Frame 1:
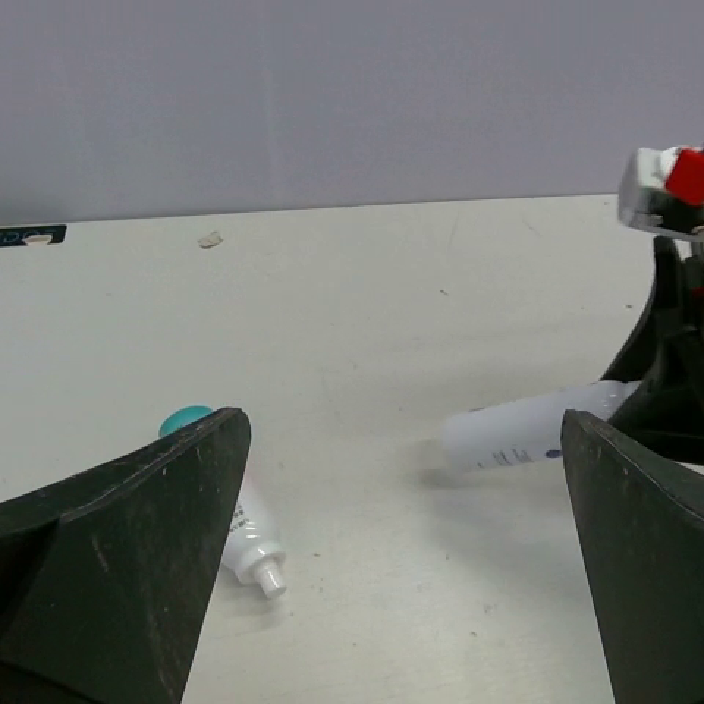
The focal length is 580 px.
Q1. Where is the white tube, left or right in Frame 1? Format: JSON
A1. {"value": "right"}

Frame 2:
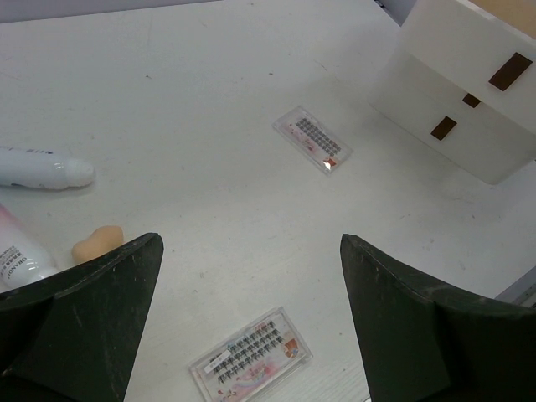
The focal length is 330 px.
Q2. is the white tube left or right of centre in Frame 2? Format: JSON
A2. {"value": "left"}

